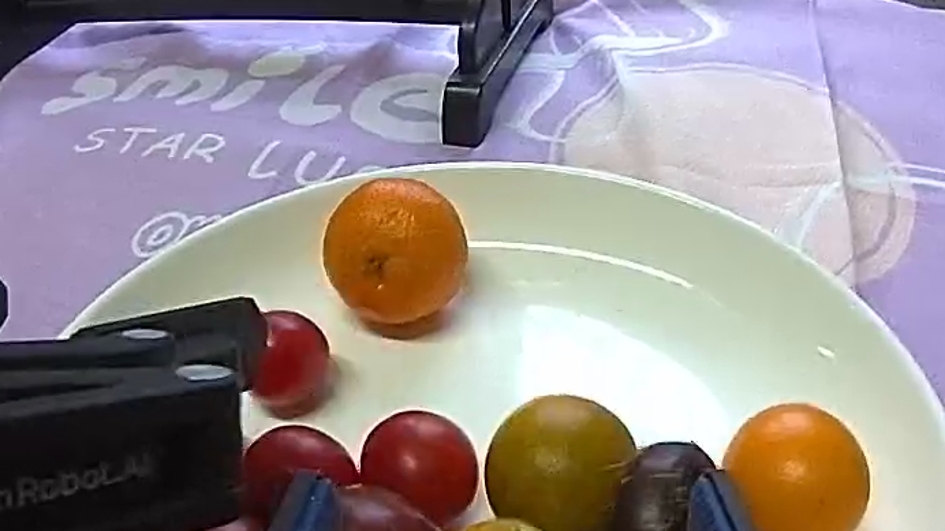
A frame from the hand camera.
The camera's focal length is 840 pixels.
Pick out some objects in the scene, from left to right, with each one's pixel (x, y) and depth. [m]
1. orange fruit: [395, 250], 0.248 m
2. red cherry tomato: [421, 456], 0.200 m

